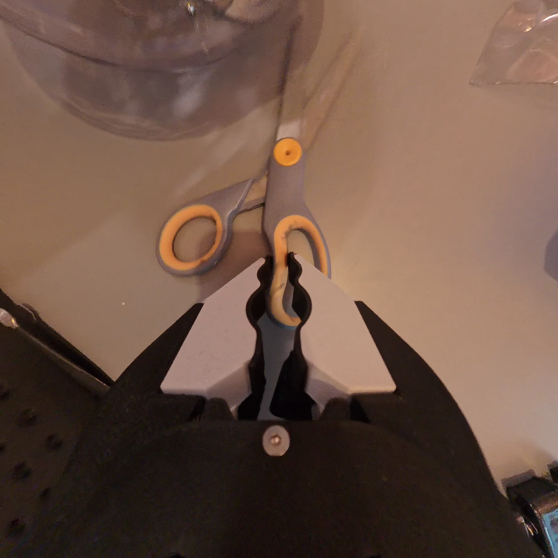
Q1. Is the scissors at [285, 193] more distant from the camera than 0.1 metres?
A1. yes

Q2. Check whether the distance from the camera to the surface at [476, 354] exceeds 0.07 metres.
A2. yes

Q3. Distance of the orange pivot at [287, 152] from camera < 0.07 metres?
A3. no

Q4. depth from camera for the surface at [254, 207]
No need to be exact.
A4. 0.16 metres

